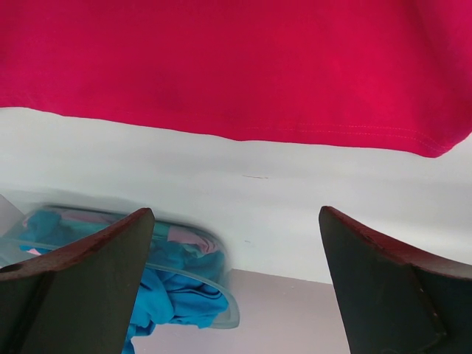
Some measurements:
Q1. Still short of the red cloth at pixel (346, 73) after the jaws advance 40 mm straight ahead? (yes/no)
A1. yes

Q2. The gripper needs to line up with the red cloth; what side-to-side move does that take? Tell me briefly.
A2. About 72 mm right, I think.

